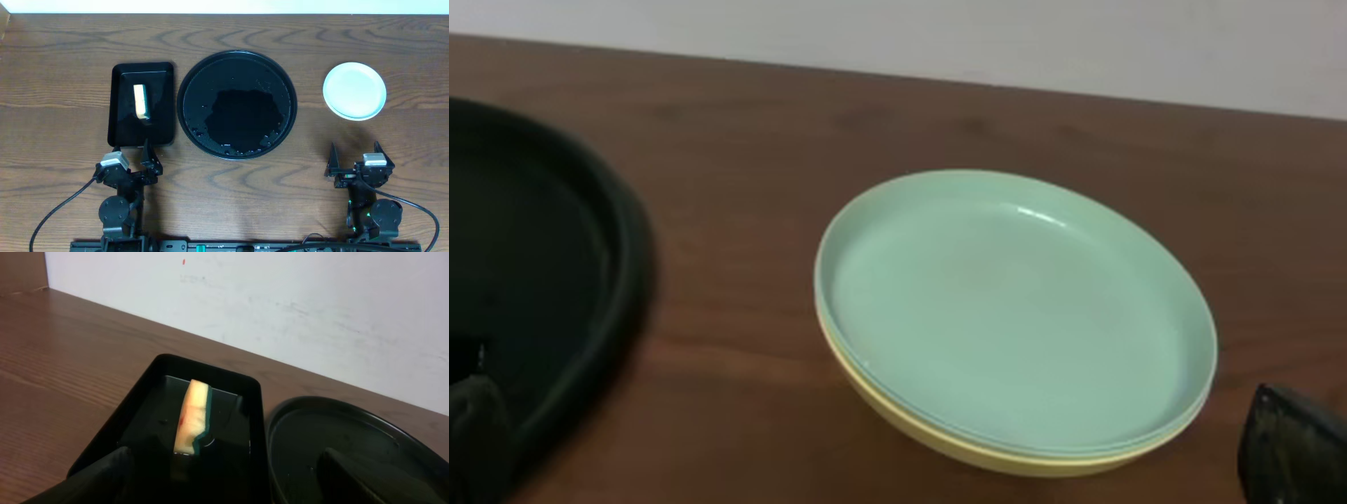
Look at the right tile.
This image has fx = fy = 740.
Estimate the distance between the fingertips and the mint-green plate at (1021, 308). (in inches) 11.3 in
